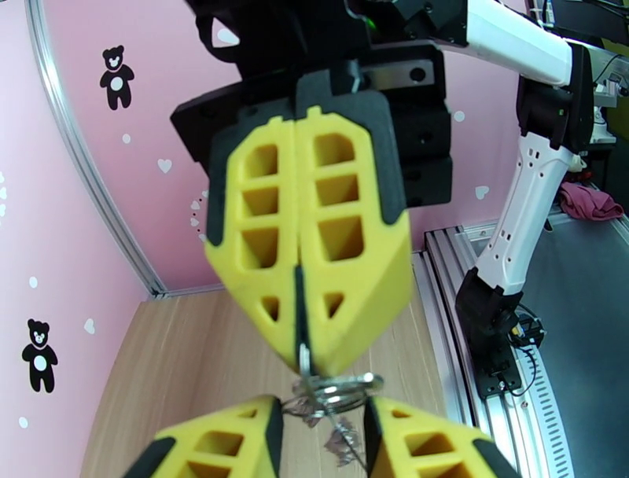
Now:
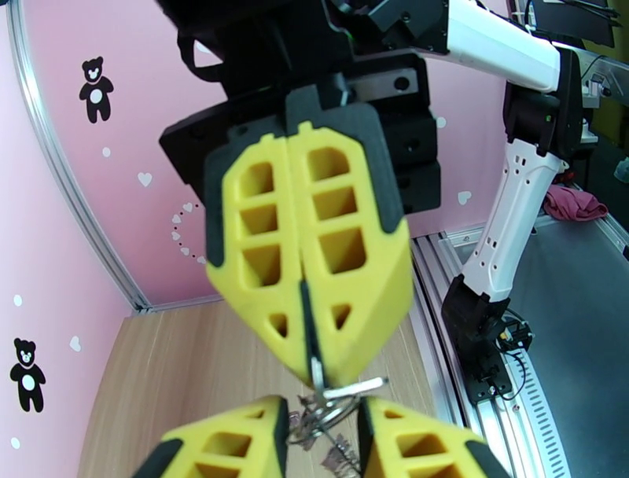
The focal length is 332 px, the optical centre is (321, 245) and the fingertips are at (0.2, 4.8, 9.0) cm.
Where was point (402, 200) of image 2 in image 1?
[407, 192]
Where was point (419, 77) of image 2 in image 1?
[436, 69]
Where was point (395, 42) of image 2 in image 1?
[416, 31]
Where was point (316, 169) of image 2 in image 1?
[322, 154]
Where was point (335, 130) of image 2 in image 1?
[343, 117]
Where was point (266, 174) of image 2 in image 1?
[272, 156]
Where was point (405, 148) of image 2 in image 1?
[418, 140]
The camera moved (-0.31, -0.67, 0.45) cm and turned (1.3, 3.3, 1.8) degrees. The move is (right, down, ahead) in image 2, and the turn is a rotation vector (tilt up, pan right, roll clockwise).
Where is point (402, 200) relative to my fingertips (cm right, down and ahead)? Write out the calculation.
Match in image 1: (407, 192)
Lens distortion: too large to triangulate
Estimated depth ≈ 13.7 cm
Right of the camera = (x − centre x) × depth ÷ focal length = (402 − 321) × 13.7 ÷ 332 = 3.3 cm
Down from the camera = (y − centre y) × depth ÷ focal length = (200 − 245) × 13.7 ÷ 332 = -1.9 cm
Offset = (right, down, depth) − fingertips = (3.3, -1.9, 13.7) − (0.2, 4.8, 9.0) = (3.1, -6.7, 4.7) cm
Is that point where the fingertips would close? no
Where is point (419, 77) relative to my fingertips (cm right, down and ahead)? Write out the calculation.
Match in image 1: (436, 69)
Lens distortion: too large to triangulate
Estimated depth ≈ 10.8 cm
Right of the camera ≈ 3.7 cm
Down from the camera ≈ -6.3 cm
Offset = (right, down, depth) − fingertips = (3.7, -6.3, 10.8) − (0.2, 4.8, 9.0) = (3.5, -11.1, 1.8) cm
Is that point where the fingertips would close? no
